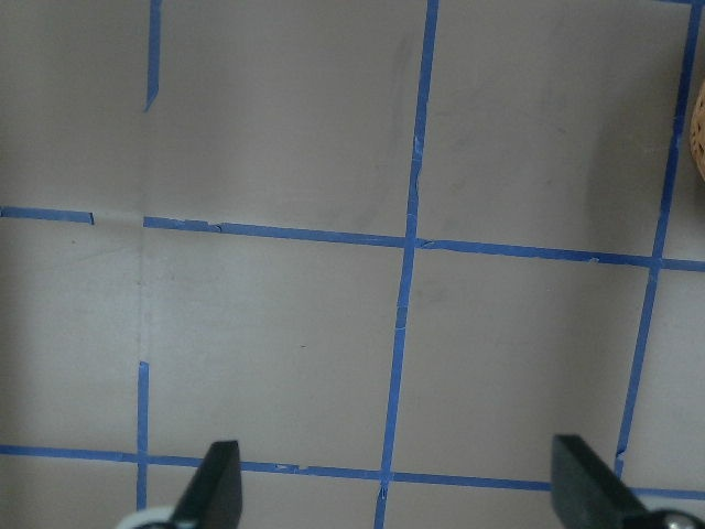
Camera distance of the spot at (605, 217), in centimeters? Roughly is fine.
around 48 centimeters
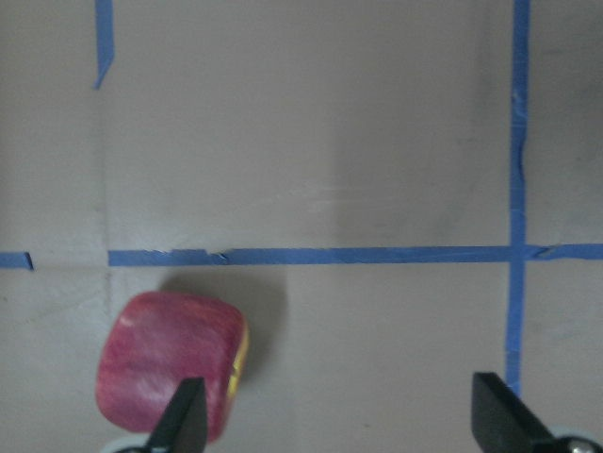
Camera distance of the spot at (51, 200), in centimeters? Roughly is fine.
around 26 centimeters
